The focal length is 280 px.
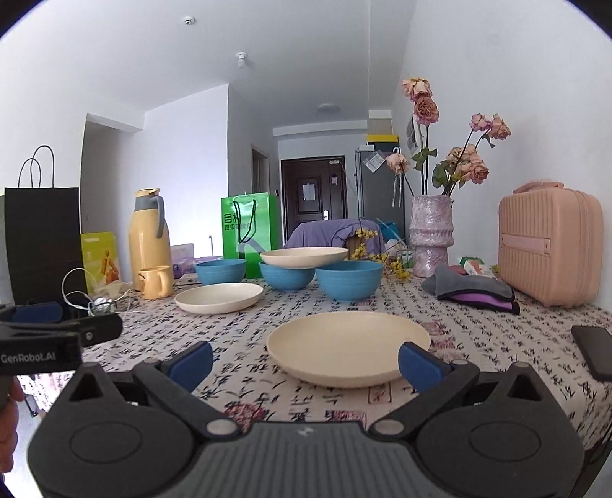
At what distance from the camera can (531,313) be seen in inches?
15.94

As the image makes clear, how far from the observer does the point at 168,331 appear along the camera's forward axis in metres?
0.441

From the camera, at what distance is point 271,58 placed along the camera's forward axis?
2.291 metres

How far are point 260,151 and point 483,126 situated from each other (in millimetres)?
3942

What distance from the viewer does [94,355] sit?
323 mm

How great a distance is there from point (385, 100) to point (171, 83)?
270.3 cm

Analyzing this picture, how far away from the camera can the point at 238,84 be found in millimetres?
2796

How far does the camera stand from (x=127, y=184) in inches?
125.76

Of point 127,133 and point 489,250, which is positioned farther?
point 127,133

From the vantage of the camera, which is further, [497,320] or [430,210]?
[430,210]

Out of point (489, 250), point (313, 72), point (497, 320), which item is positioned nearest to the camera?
point (497, 320)

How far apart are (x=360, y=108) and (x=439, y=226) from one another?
385.3 centimetres

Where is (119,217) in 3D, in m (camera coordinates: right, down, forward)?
(-2.617, -0.824, 3.296)

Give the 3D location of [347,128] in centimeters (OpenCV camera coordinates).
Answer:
(68.0, -252.0, 435.1)

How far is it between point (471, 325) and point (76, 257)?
88.5 centimetres

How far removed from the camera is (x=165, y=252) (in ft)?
2.598

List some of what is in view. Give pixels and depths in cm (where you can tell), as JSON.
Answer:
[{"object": "table", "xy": [497, 344], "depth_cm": 31.4}, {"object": "cream plate", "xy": [348, 346], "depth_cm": 36.8}, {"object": "black bag", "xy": [41, 241]}, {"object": "phone", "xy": [594, 351]}, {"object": "dark door", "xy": [314, 195], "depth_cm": 503.6}, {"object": "pink case", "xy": [550, 246], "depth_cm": 37.7}]

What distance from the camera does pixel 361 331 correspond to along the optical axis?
15.62 inches
